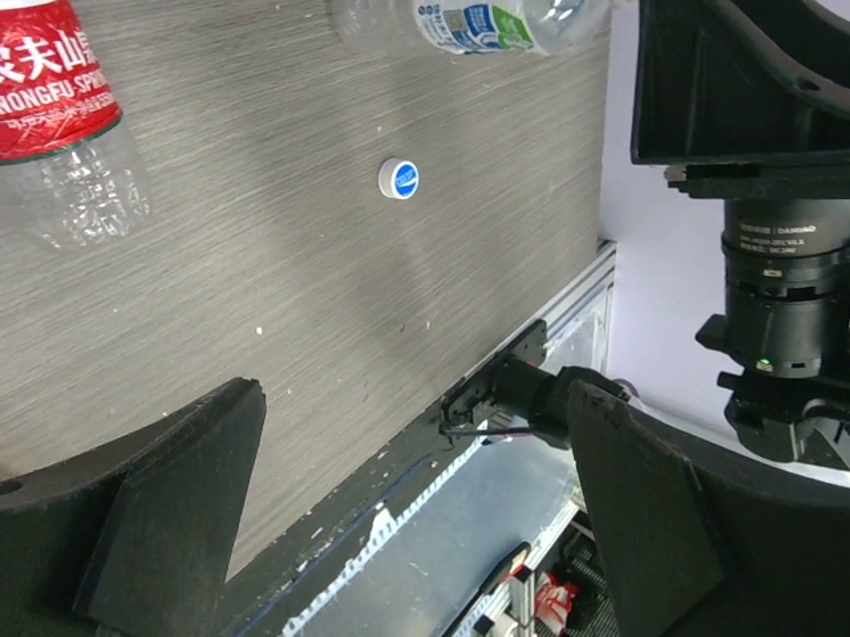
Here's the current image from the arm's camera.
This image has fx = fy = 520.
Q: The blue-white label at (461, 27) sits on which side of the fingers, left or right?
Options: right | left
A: right
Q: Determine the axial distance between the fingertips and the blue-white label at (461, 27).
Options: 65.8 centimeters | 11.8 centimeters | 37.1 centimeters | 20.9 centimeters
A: 20.9 centimeters
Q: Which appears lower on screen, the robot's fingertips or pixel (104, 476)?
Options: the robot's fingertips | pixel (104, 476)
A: pixel (104, 476)
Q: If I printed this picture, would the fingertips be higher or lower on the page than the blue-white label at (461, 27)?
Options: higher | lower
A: lower
